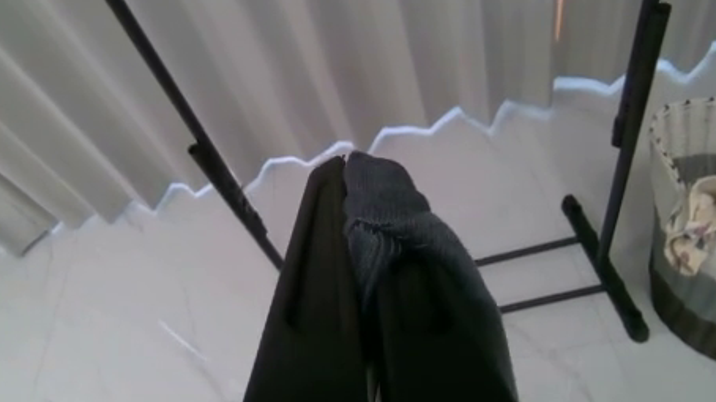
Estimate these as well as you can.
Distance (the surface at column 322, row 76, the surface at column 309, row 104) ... 0.13 metres.
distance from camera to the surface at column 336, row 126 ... 1.69 metres.
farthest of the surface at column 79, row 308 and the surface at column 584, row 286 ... The surface at column 79, row 308.
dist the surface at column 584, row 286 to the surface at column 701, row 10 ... 0.83 metres.
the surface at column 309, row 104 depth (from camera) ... 1.60 metres.
